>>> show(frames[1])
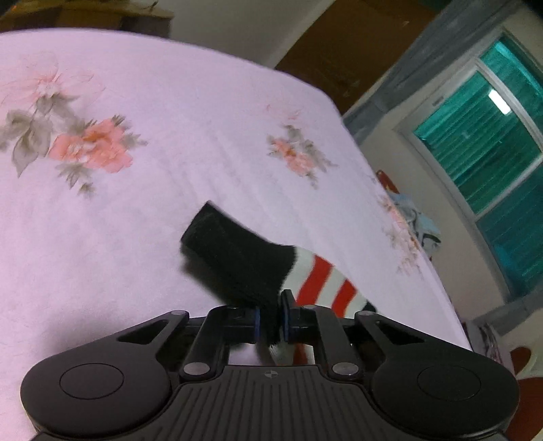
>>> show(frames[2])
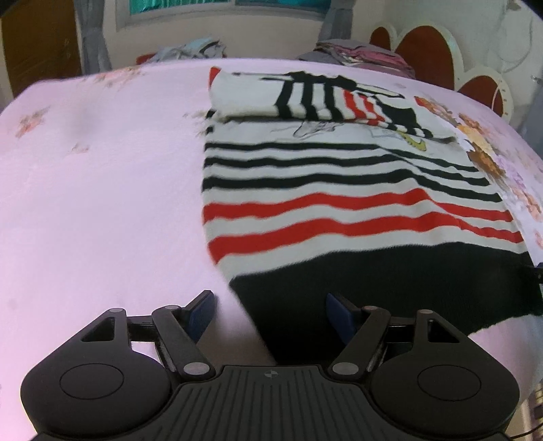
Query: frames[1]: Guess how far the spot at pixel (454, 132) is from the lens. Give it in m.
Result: Roughly 1.36 m.
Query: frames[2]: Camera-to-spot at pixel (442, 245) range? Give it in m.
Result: Roughly 0.19 m.
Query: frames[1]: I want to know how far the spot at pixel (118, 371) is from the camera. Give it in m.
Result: Roughly 0.05 m.
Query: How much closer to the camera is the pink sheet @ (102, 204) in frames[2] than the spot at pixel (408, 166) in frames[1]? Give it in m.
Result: 1.36 m.
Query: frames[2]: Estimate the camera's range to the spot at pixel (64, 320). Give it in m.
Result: Roughly 0.12 m.
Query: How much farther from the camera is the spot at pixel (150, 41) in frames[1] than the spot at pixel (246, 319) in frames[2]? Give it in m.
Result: 0.07 m.
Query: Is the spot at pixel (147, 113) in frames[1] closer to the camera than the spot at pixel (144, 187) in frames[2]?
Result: Yes.
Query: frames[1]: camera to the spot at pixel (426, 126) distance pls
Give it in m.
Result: Roughly 1.47 m.
